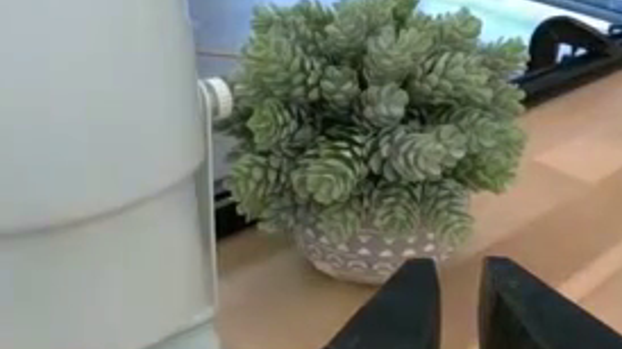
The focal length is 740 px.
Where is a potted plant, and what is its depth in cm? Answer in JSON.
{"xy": [380, 100], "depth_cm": 29.4}
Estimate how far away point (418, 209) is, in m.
0.308
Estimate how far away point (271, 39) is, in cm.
31.5
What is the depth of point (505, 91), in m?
0.348
